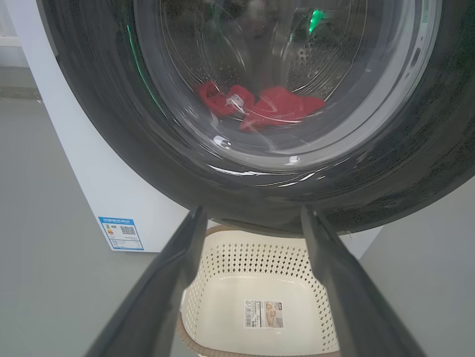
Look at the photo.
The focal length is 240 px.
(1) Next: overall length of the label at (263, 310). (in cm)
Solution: I'd say 8.0 cm.
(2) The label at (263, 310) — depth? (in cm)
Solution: That's 49.7 cm.
